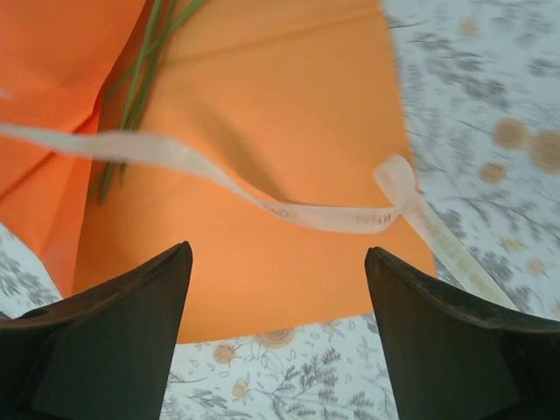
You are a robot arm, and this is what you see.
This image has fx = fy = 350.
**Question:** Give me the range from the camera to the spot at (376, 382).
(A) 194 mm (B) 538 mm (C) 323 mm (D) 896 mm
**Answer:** (C)

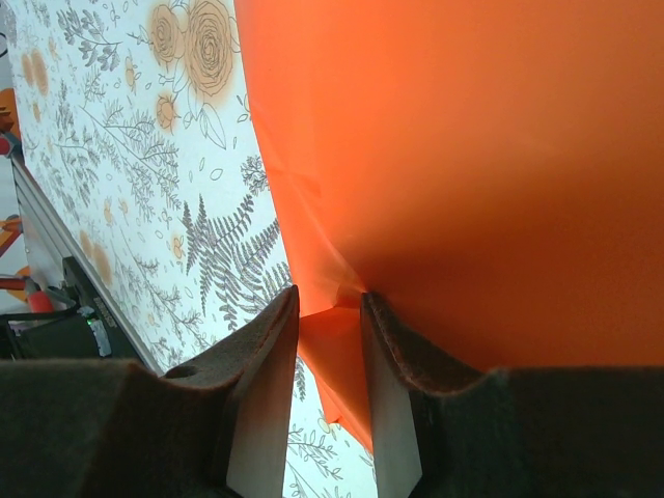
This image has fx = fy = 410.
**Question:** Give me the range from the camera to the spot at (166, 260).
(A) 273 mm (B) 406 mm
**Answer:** (A)

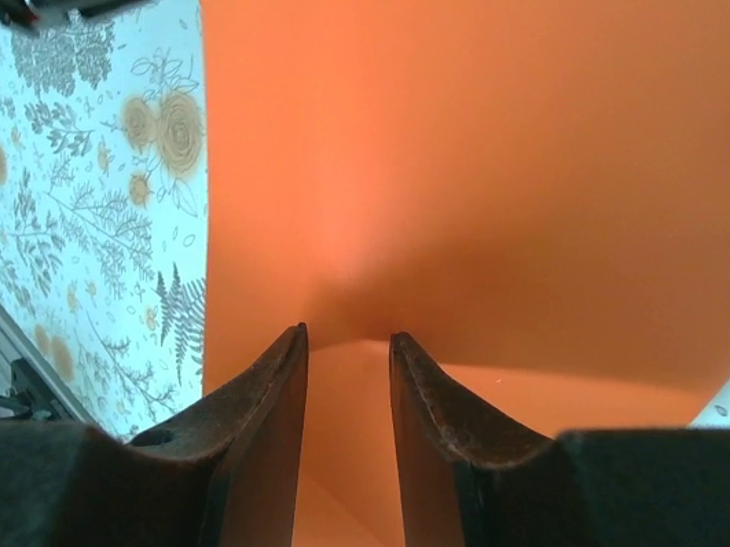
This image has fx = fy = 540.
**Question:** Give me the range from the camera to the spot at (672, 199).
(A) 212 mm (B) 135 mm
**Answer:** (B)

